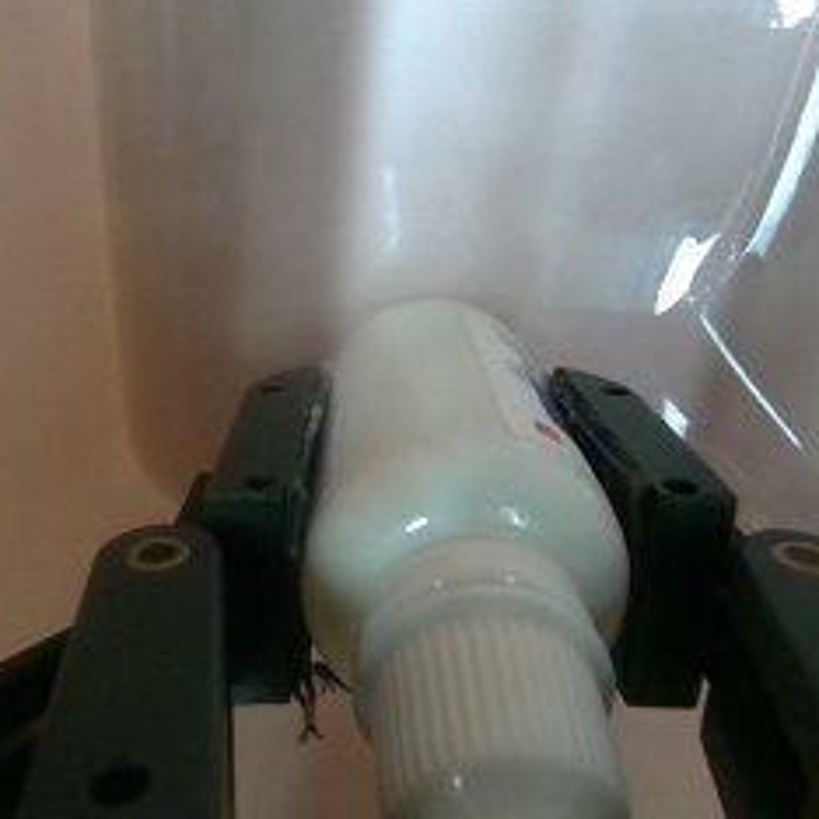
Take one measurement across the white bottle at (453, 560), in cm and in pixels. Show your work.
Physical size ≈ 3.1 cm
Edge pixels: (306, 560), (624, 560)
Size in the image = 624 - 306 = 318 px
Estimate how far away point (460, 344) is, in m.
0.089
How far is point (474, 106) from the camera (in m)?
0.104
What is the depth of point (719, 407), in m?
0.123
